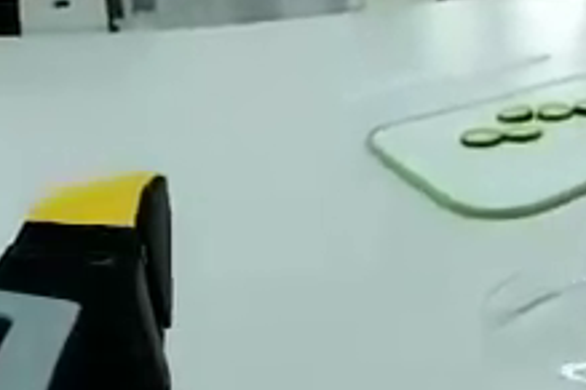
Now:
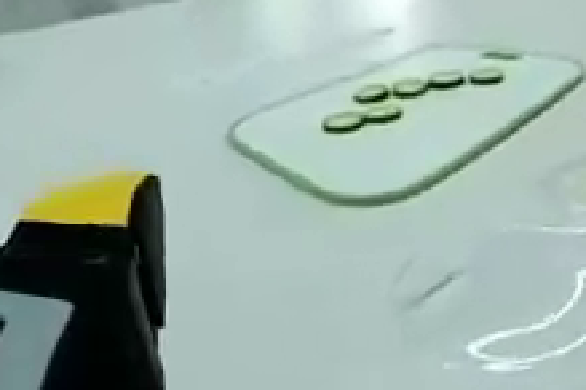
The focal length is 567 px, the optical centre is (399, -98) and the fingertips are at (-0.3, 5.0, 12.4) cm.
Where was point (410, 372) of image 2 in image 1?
[493, 385]
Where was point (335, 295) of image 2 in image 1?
[437, 299]
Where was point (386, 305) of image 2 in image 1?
[479, 317]
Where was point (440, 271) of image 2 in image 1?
[539, 289]
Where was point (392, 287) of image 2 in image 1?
[485, 300]
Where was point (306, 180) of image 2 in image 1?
[436, 190]
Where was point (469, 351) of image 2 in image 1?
[564, 372]
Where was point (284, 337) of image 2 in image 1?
[375, 334]
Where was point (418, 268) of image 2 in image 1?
[517, 284]
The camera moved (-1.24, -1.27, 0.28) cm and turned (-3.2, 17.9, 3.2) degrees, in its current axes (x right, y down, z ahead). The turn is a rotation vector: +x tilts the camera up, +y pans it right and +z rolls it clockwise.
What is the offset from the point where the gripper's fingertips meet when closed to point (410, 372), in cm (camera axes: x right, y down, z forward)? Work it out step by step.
Match in image 1: (493, 385)
Lens distortion: too large to triangulate
Estimated depth ≈ 16.9 cm
Right of the camera ≈ 0.4 cm
Down from the camera ≈ 18.9 cm
Offset = (right, down, depth) - fingertips = (0.4, 18.9, 16.9) - (-0.3, 5.0, 12.4) = (0.7, 13.9, 4.5) cm
Would closing now pinch that exact spot? no
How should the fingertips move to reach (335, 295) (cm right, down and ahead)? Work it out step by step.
Match in image 1: (437, 299)
Lens distortion: too large to triangulate
Estimated depth ≈ 22.6 cm
Right of the camera ≈ -3.1 cm
Down from the camera ≈ 19.1 cm
Offset = (right, down, depth) - fingertips = (-3.1, 19.1, 22.6) - (-0.3, 5.0, 12.4) = (-2.8, 14.1, 10.2) cm
Would closing now pinch that exact spot? no
